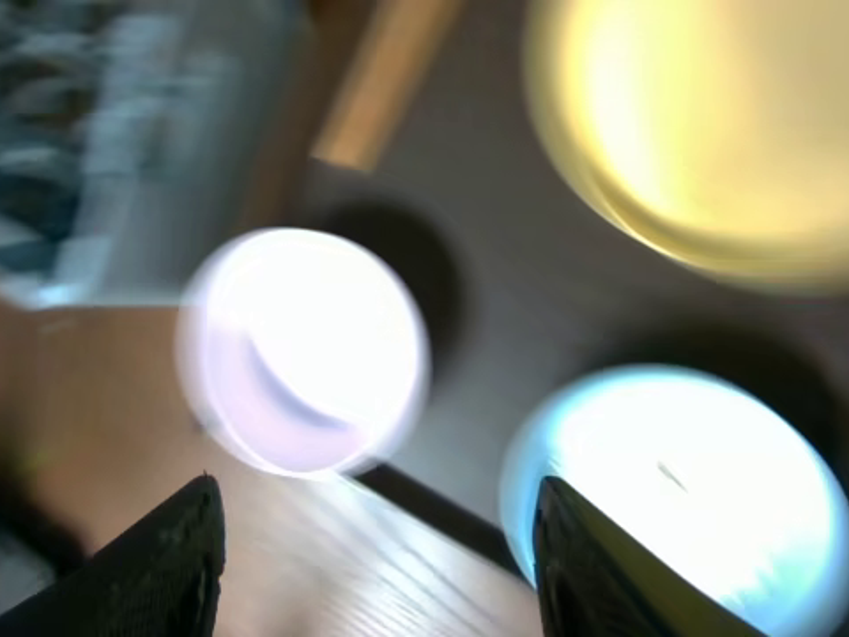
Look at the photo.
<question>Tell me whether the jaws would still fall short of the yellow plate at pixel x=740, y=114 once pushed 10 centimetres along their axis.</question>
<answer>Yes</answer>
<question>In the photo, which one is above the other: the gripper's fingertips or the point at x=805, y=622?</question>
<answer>The gripper's fingertips</answer>
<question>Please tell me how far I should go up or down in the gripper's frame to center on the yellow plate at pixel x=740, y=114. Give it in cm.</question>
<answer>Up: 4.8 centimetres</answer>
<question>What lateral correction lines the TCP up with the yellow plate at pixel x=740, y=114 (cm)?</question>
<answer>Right: 15.8 centimetres</answer>
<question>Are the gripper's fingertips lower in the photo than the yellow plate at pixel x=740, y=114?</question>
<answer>Yes</answer>
